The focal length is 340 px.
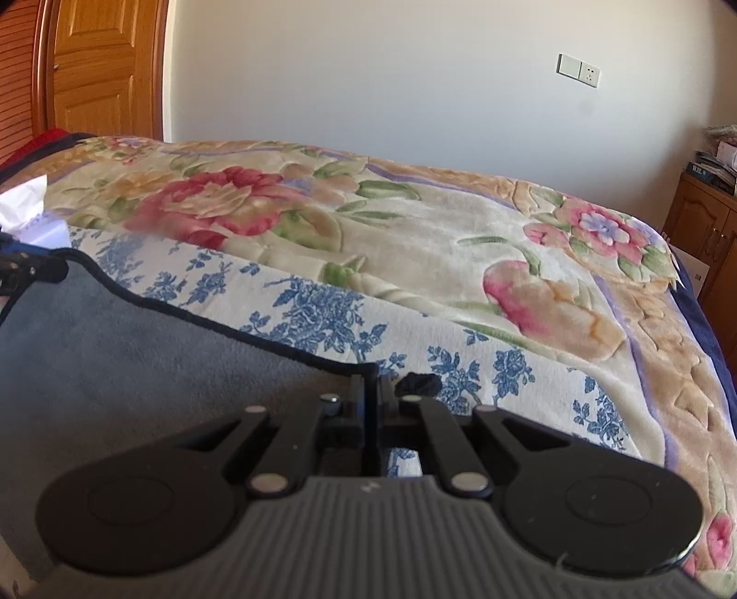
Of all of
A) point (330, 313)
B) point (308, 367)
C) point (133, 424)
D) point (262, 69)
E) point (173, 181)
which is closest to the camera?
point (133, 424)

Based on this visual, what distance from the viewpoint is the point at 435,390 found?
6.57 inches

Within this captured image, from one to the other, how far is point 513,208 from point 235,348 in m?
0.43

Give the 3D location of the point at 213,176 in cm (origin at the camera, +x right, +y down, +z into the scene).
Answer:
(-24.4, -19.4, 46.2)

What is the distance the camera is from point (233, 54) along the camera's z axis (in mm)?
1068

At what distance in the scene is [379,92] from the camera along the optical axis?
1059 millimetres

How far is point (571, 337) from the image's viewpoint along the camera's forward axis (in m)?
0.25

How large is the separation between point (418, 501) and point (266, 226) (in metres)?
0.34

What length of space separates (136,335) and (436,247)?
0.28 m

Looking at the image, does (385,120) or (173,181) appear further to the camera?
(385,120)

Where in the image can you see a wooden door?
(102,69)

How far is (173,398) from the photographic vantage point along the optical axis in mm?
136

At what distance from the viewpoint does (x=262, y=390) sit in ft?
0.49

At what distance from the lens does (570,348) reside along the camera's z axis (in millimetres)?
234

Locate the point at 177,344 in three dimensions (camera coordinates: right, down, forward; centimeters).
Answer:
(-10.6, 2.3, 16.4)

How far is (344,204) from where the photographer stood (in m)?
0.42

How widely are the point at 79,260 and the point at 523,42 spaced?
1.28m

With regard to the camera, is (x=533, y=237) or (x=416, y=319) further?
(x=533, y=237)

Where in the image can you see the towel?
[138,369]
